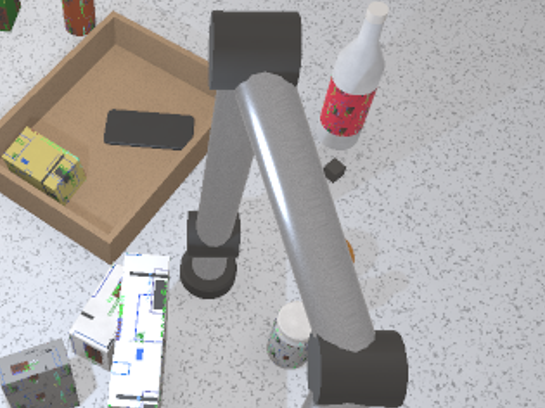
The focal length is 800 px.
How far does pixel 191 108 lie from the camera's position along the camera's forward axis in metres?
1.48

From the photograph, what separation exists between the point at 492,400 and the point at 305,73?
668 mm

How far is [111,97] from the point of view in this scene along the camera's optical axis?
4.810 feet

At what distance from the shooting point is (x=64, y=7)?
4.862ft

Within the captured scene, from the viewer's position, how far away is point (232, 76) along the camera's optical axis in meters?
0.69

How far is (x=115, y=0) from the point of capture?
1.60 metres

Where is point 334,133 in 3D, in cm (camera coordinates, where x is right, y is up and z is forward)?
(10.2, 12.1, 143.1)

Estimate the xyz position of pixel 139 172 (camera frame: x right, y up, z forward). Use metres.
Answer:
(-0.232, 0.057, 1.387)

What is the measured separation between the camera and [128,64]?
151.3 centimetres

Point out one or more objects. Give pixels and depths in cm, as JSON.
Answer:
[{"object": "box", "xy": [139, 360], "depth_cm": 91.5}]

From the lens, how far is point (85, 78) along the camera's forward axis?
4.865ft

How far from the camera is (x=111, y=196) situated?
1.35 m

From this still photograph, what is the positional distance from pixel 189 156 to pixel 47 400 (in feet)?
1.56
